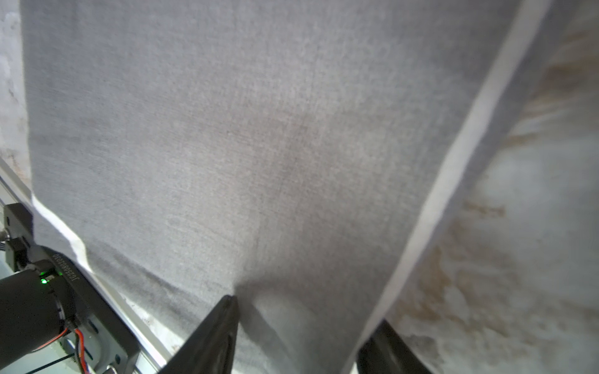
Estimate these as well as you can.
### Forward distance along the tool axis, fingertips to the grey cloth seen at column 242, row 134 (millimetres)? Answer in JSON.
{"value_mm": 6}

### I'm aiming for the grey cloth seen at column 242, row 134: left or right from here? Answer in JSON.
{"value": "left"}

